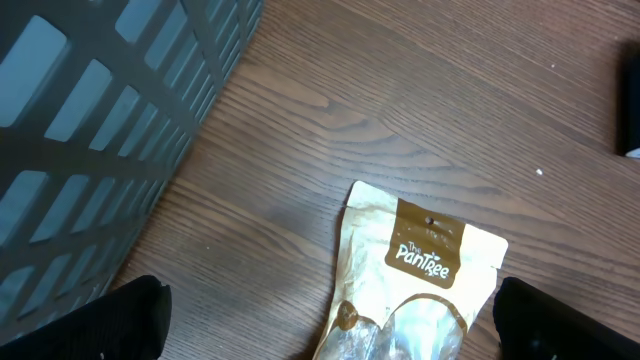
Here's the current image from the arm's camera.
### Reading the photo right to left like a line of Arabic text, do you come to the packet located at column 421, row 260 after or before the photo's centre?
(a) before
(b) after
(a)

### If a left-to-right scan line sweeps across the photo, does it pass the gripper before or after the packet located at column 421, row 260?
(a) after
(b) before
(b)

